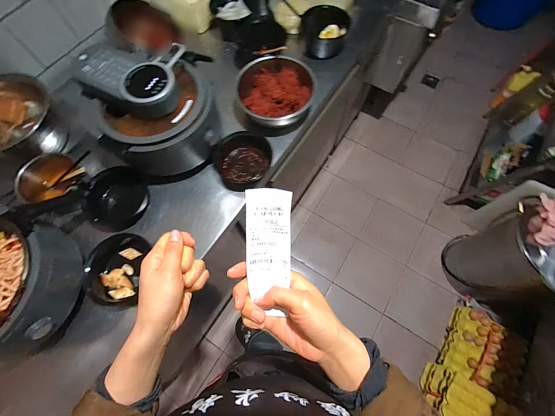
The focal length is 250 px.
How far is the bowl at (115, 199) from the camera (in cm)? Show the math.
Edge pixels: (83, 199), (149, 199)
True size ≈ 18.6 cm
Size in the image = 149 − 83 = 66 px
Depth = focal length × true size / size in the image = 250 × 18.6 / 66 = 70.5 cm
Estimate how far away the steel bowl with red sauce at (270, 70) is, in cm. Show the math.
Edge pixels: (236, 90), (314, 90)
True size ≈ 24.9 cm
Size in the image = 314 − 236 = 78 px
Depth = focal length × true size / size in the image = 250 × 24.9 / 78 = 79.8 cm
